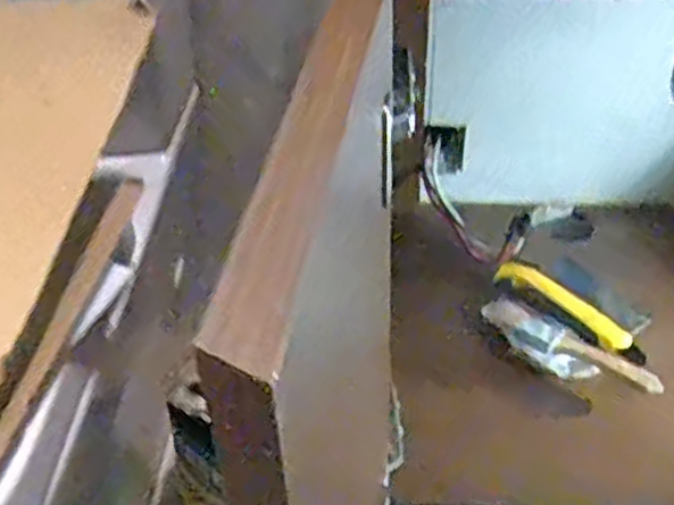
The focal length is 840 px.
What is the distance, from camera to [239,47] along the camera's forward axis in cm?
86.7

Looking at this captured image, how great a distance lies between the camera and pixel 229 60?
867 mm

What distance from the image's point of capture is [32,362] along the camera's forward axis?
49.8 centimetres

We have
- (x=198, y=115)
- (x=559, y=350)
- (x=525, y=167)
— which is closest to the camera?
(x=559, y=350)

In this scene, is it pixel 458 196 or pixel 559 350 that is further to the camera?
pixel 458 196

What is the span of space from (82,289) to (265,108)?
39.1 cm

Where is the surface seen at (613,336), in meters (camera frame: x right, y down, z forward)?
(0.258, 0.079, 0.792)

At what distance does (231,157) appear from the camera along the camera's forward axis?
0.880m

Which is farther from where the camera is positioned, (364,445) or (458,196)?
(458,196)

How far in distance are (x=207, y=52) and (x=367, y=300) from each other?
0.304m

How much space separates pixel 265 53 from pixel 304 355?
0.323 meters

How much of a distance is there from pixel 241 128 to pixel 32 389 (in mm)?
456

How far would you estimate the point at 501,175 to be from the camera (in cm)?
99.2

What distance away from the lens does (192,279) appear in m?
0.888

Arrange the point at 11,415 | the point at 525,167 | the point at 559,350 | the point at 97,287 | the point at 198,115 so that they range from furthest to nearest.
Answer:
the point at 525,167 → the point at 198,115 → the point at 559,350 → the point at 97,287 → the point at 11,415

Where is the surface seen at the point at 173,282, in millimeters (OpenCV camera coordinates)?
(-175, 32, 891)

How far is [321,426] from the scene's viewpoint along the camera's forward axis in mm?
886

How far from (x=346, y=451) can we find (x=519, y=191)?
0.369 meters

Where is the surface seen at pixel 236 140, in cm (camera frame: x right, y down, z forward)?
(-10.6, -11.9, 88.7)

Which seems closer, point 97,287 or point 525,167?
point 97,287

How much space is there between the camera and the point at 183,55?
0.838 metres

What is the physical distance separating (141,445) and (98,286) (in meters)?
0.332

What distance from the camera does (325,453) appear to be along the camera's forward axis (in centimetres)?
88.0
